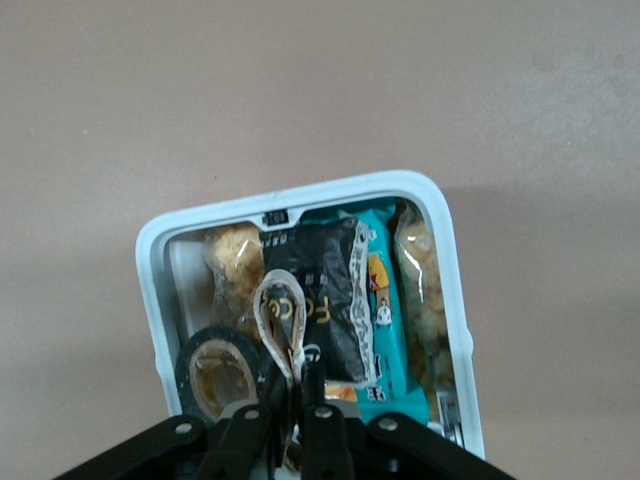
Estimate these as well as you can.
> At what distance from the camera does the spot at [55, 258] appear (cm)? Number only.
35
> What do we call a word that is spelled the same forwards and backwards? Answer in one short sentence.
It is called a palindrome.
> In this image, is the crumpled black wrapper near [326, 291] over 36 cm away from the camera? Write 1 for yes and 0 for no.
0
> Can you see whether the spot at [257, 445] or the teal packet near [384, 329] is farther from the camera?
teal packet near [384, 329]
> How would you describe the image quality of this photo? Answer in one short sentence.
The photo is somewhat soft and grainy, with dull lighting.
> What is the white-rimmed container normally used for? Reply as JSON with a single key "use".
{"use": "holding or storing small items"}
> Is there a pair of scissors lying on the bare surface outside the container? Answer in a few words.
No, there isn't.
